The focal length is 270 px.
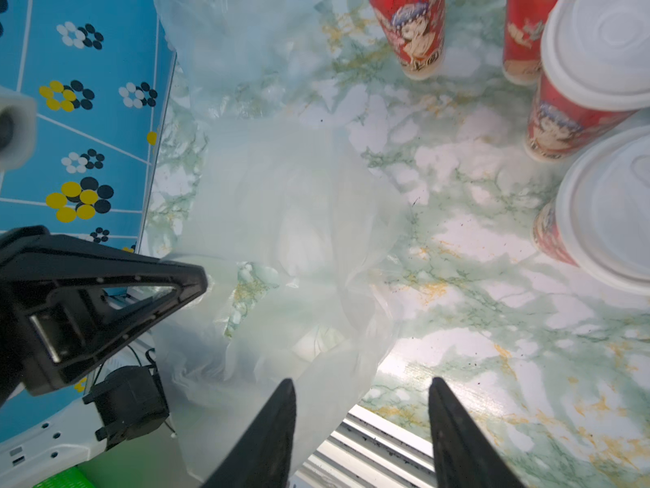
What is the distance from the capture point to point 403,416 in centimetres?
34.6

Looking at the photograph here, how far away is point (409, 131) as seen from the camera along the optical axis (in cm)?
35.5

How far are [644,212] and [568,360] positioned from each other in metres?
0.216

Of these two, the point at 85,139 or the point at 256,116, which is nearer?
the point at 256,116

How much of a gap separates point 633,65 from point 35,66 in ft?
2.469

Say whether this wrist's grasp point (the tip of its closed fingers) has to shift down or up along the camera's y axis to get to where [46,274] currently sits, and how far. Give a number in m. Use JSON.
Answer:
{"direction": "up", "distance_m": 0.036}

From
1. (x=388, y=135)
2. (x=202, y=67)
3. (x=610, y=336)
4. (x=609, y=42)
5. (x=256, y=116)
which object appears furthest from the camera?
(x=202, y=67)

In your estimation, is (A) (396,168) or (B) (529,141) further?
(A) (396,168)

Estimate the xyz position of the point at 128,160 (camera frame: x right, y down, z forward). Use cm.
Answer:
(-40.4, -16.2, 61.1)

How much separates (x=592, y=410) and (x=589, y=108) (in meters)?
0.285

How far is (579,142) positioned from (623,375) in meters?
0.226

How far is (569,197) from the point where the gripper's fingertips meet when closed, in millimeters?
171

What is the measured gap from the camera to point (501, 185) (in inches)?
11.97

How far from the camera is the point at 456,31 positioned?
333 millimetres

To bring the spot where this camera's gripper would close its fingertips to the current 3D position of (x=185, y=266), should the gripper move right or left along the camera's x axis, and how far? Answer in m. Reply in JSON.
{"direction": "left", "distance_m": 0.098}

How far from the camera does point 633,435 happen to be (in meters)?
0.244

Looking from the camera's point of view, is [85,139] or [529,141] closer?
[529,141]

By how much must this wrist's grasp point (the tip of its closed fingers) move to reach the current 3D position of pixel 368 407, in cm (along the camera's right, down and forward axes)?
(5.0, 15.6, 27.1)

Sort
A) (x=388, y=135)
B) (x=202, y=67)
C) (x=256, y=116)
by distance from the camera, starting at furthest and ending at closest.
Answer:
(x=202, y=67), (x=256, y=116), (x=388, y=135)

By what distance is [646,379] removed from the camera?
240 millimetres

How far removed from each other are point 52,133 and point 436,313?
68.9 centimetres

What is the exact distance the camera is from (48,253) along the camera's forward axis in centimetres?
15.2

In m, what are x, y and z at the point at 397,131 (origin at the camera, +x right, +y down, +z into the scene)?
(0.102, -0.145, 0.363)

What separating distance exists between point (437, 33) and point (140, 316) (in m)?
0.369

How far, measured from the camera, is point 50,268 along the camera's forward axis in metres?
0.145

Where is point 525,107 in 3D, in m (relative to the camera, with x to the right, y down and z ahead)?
(0.238, -0.151, 0.296)

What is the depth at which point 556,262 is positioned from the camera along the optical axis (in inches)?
10.91
